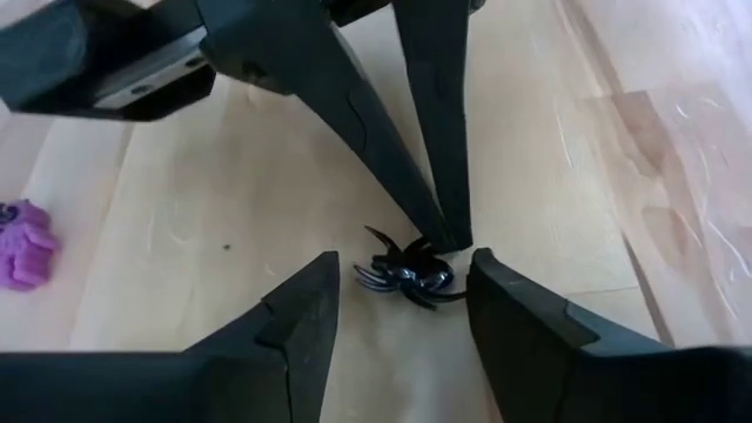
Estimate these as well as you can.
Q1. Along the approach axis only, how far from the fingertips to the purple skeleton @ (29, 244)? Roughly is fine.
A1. Approx. 3 centimetres.

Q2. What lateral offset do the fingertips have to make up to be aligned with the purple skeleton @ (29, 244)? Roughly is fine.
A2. Left by 13 centimetres.

